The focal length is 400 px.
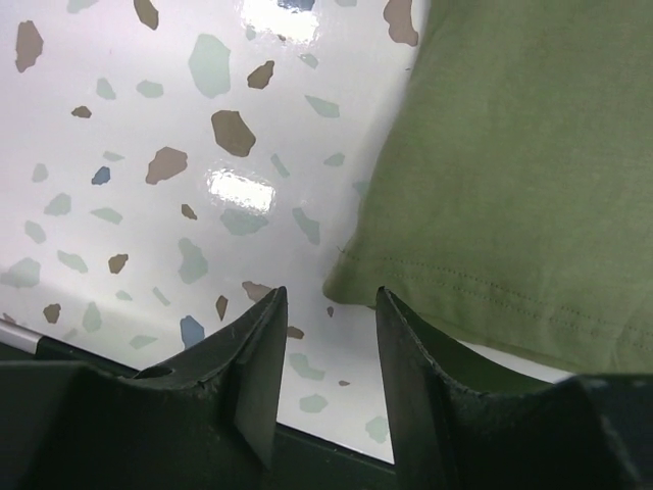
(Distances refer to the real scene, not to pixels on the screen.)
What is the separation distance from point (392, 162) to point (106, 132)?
0.409ft

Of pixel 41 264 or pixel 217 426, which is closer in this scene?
pixel 217 426

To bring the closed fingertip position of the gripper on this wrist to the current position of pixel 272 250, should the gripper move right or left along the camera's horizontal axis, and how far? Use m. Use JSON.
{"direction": "left", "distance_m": 0.026}

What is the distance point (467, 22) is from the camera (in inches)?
5.84

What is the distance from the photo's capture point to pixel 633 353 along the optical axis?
0.176 meters

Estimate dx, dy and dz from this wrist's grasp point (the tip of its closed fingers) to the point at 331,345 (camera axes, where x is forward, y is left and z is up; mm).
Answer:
(41, 0, -27)

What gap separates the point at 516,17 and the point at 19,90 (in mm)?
206

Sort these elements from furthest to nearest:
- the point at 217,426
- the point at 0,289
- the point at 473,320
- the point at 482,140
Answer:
1. the point at 0,289
2. the point at 473,320
3. the point at 482,140
4. the point at 217,426

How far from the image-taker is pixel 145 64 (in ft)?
0.540

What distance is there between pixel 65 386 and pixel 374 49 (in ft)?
0.510

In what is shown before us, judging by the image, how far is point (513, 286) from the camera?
17.4cm

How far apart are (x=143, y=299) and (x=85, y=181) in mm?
60

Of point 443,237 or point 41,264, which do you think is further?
point 41,264

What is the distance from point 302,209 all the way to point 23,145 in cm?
13.0

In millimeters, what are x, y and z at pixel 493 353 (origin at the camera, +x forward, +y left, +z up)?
(183, -73, -47)

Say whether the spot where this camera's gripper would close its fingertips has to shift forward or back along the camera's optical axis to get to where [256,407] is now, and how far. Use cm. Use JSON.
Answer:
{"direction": "back", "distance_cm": 5.9}

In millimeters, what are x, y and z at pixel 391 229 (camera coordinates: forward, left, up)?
(172, -24, 9)

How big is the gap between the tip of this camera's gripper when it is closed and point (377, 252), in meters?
0.037

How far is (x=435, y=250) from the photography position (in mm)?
173

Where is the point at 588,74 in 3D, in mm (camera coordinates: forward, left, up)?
(148, -95, 66)

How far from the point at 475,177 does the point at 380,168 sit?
3.9 cm

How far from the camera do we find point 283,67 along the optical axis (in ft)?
0.523

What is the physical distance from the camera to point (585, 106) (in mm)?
151

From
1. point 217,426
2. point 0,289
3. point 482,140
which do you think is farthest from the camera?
point 0,289

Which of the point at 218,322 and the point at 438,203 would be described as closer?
the point at 438,203

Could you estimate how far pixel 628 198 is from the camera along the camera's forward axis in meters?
0.159

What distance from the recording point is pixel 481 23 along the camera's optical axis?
148 mm
